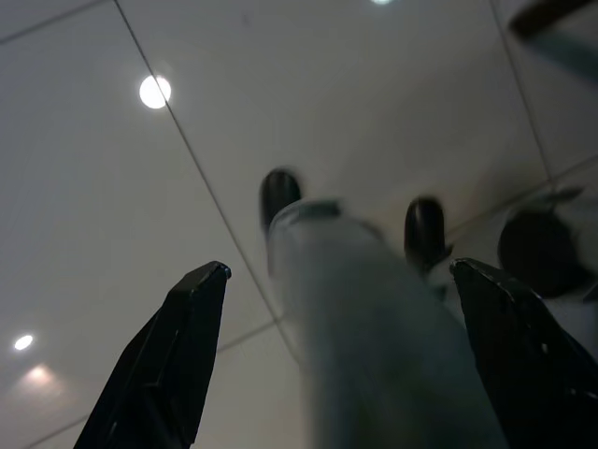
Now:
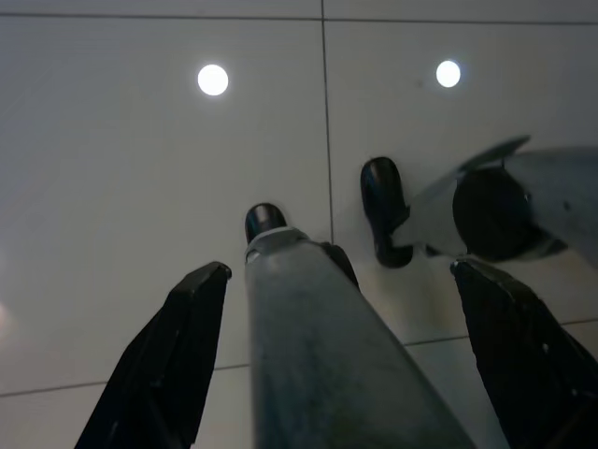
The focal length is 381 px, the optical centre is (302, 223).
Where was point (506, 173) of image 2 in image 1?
moved
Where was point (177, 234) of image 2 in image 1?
[86, 241]
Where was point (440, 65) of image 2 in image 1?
out of view
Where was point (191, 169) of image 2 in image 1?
[72, 175]
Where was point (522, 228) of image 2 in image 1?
moved
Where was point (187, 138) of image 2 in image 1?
[56, 146]
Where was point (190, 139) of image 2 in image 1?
[59, 146]
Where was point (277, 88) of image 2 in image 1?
[123, 62]
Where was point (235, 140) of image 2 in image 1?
[104, 130]
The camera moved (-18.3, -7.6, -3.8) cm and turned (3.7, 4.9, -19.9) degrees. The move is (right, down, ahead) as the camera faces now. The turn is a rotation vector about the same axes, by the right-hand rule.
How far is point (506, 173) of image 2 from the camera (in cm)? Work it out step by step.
Same point in image 1: it moved, so can't triangulate
Depth ~ 28.2 cm
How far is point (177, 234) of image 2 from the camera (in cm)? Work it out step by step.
Same point in image 1: (86, 241)
Lens distortion: small
With the camera's turn undone = (86, 241) rotated by (-3.7, -4.9, 19.9) degrees = (45, 182)
Disparity in x = 45 - 177 = -132 px
Pixels from centre = 45 - 302 = -257 px
Depth = (focal length * move right - pixels from centre * move ahead) / disparity = (381 * (-18.3) - (-257) * (-3.8)) / (-132) = (-6972.3 - 976.6) / (-132) = -7948.9 / (-132) = 60.2 cm
